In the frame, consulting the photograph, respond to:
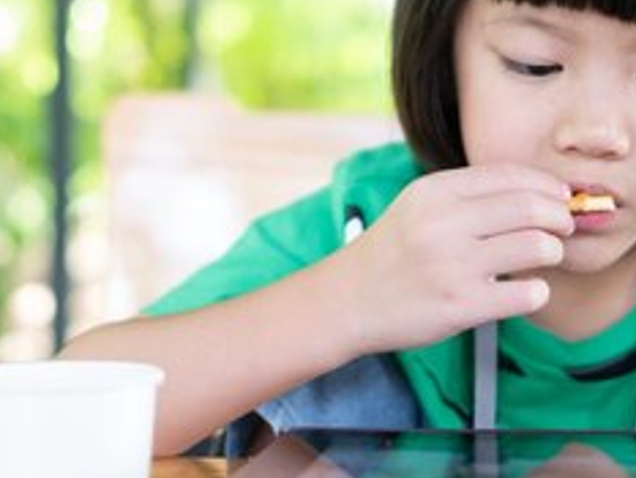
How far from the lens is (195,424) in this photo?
100cm

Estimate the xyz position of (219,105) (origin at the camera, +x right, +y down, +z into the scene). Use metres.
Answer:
(-0.12, -0.16, 2.25)

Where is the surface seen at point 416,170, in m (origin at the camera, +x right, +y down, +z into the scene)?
(0.07, -0.05, 1.26)

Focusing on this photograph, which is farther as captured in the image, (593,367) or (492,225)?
(593,367)

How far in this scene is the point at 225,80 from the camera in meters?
12.7

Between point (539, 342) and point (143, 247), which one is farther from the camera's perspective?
point (143, 247)

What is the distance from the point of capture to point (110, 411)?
725 millimetres

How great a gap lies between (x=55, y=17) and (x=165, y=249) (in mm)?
4727

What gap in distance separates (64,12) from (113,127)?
4.67 m

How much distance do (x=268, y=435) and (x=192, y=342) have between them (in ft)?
0.31

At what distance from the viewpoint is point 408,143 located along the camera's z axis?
1251 mm

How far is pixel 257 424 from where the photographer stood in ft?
3.45

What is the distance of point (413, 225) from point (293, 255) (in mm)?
295

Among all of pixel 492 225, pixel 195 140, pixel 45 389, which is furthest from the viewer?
pixel 195 140

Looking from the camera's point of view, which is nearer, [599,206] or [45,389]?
[45,389]

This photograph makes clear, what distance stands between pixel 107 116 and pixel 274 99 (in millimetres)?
10697

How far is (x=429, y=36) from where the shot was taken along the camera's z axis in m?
1.13

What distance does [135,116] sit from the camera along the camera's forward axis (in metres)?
2.29

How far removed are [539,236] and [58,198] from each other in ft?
19.2

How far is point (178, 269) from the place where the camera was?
2269 millimetres

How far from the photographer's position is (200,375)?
3.21 ft

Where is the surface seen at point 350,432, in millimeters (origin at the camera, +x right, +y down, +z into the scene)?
(16, 91, 872)

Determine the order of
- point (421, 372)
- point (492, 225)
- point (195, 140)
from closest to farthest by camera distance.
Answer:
point (492, 225), point (421, 372), point (195, 140)
